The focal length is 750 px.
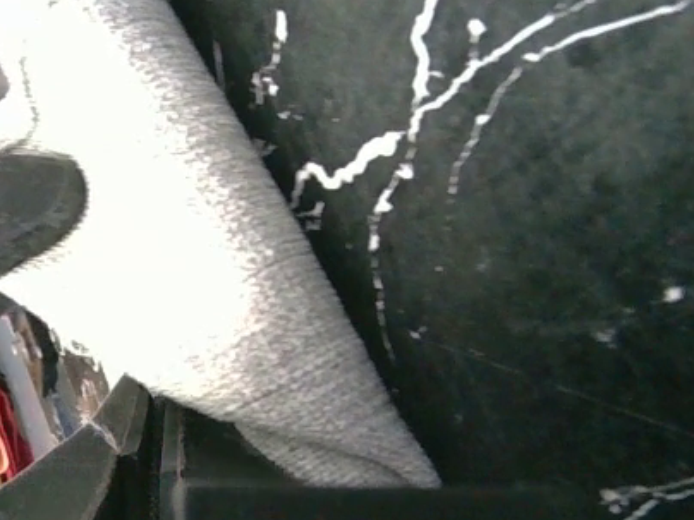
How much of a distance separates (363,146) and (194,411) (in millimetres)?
47

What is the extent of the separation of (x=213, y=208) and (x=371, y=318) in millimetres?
26

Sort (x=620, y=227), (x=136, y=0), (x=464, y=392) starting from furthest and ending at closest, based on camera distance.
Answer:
(x=136, y=0) → (x=464, y=392) → (x=620, y=227)

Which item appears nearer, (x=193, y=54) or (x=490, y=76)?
(x=490, y=76)

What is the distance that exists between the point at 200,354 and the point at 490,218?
0.042m

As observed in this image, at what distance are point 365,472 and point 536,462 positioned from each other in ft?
0.072

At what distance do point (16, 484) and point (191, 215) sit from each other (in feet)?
0.139

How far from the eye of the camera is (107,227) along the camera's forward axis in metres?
0.109

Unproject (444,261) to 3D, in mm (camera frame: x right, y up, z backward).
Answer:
(10, 0, -87)

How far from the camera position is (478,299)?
8.4cm

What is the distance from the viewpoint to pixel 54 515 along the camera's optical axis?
0.068 meters

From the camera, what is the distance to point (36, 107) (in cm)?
11.5

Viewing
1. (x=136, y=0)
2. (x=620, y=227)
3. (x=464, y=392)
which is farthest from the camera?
(x=136, y=0)

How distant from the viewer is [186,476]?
0.084m

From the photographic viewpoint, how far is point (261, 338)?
3.80 inches

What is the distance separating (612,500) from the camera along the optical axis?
7.6cm

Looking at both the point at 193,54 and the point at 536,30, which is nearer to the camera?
the point at 536,30

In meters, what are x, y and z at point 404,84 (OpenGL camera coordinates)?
(0.006, 0.019, -0.084)

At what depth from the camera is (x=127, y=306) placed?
4.09 inches

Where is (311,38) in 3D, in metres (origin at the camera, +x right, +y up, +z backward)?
(-0.005, 0.028, -0.095)

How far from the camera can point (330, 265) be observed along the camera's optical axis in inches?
4.19

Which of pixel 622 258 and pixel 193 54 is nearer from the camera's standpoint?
pixel 622 258

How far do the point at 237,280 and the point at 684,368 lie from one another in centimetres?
5.3
